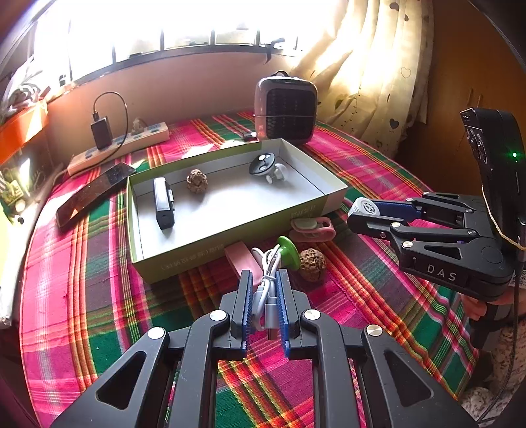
Between the box at (240, 207) and the pink clip at (318, 229), the one that comes first in depth is the pink clip.
The depth of the walnut at (313, 265) is 0.164 m.
The longest side of the pink clip at (318, 229) is approximately 0.045 m.
